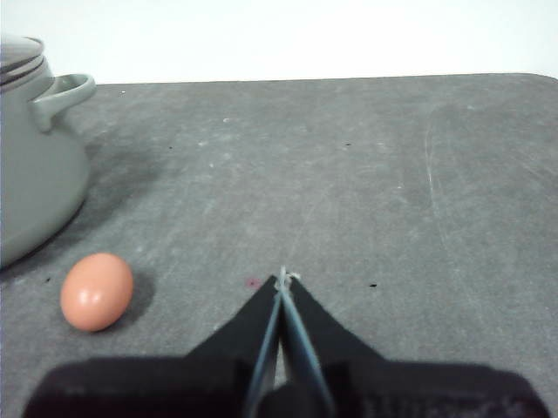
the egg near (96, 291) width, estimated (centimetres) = 4.3
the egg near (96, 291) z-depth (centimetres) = 24.7
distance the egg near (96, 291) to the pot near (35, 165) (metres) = 0.121
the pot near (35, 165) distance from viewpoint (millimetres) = 298
